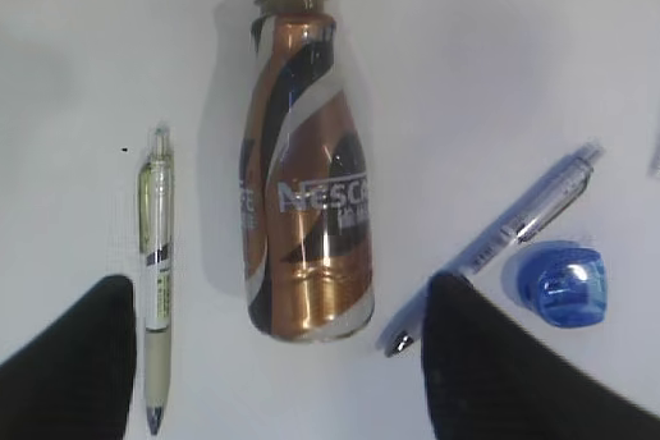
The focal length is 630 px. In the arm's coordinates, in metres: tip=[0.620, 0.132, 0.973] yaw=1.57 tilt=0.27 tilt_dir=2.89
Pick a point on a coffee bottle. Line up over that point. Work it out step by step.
Coffee bottle: at (305, 212)
Spot straight below the gripper: (252, 193)
Offset right in the image: about 0.021 m
Offset up in the image: about -0.007 m
Image right, in the arm's axes = (cos(yaw), sin(yaw)) = (cos(1.57), sin(1.57)) = (0.001, 1.000)
Image up, in the arm's axes = (-sin(yaw), cos(yaw)) = (-1.000, 0.001)
Move = offset right * image right + offset up * image up = 0.021 * (0.001, 1.000) + (-0.007) * (-1.000, 0.001) = (0.007, 0.021) m
Target = tip + move = (0.620, 0.132) + (0.007, 0.021) = (0.627, 0.153) m
Distance to move = sqrt(0.007^2 + 0.021^2) = 0.022 m
Already lined up (within 0.02 m)? 0.022 >= 0.02, so no
